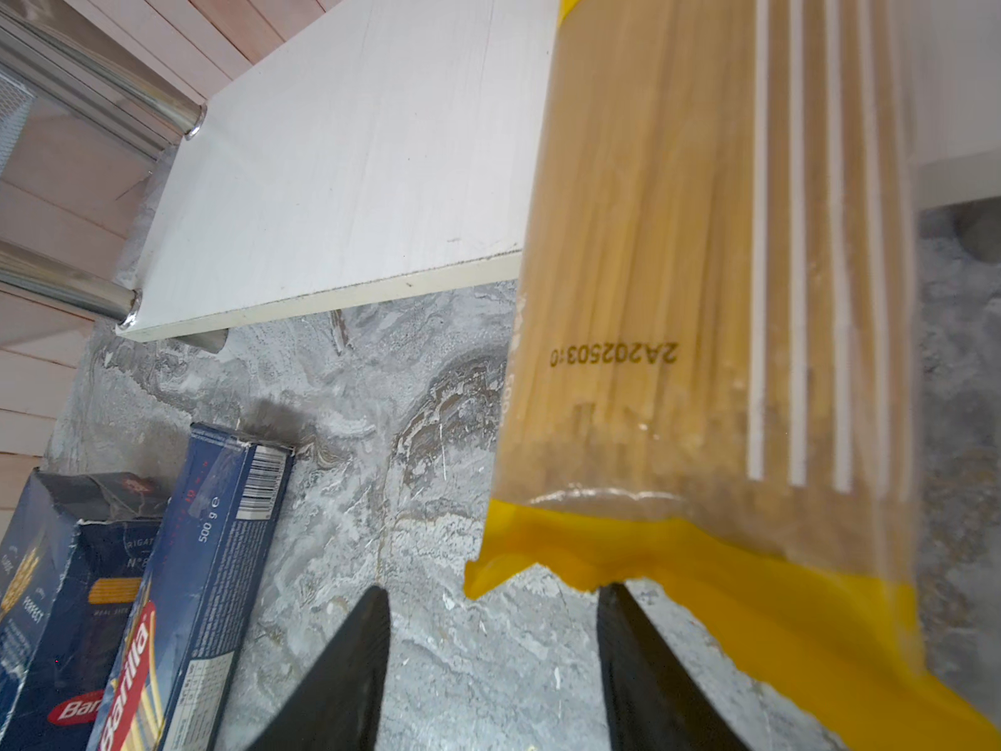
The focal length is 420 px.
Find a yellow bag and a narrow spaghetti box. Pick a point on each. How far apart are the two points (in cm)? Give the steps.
Yellow bag: pixel (706, 460), depth ~ 7.1 cm
Narrow spaghetti box: pixel (172, 671), depth ~ 22.0 cm
Offset across the image ~ 24.2 cm
Depth offset = 22.0 - 7.1 = 14.9 cm
Distance = sqrt(offset across the image**2 + depth offset**2) = sqrt(24.2**2 + 14.9**2) = 28.4 cm
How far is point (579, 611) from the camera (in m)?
0.159
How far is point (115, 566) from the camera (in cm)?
25.1
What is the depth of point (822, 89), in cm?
7.5
